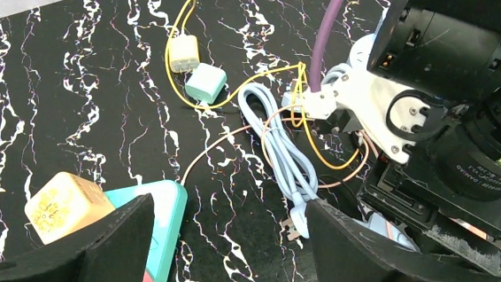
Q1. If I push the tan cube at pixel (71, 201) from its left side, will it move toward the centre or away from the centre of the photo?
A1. toward the centre

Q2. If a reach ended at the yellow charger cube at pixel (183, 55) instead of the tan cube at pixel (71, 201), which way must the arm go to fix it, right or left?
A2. left

